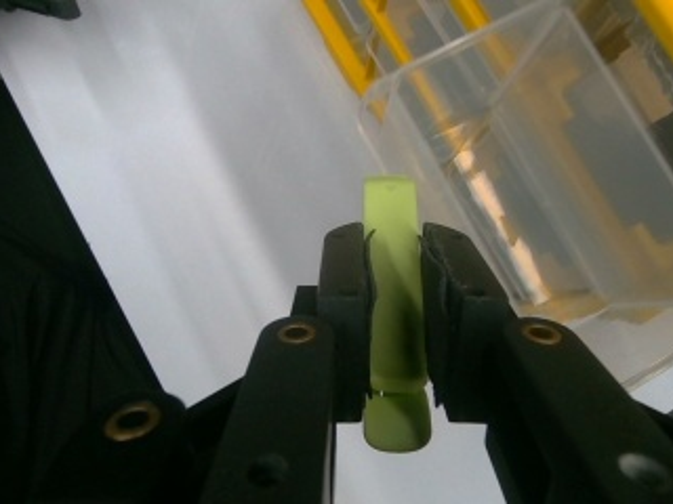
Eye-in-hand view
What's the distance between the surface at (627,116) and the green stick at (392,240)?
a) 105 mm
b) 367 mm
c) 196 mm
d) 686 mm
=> a) 105 mm
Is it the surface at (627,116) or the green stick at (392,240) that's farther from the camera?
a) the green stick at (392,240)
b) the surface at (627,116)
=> b) the surface at (627,116)
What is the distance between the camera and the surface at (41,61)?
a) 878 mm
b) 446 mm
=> b) 446 mm
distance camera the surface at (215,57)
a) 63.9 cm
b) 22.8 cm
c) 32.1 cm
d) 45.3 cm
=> d) 45.3 cm
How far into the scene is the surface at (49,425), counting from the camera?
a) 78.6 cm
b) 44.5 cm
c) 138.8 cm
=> b) 44.5 cm
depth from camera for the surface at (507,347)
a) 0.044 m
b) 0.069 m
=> b) 0.069 m
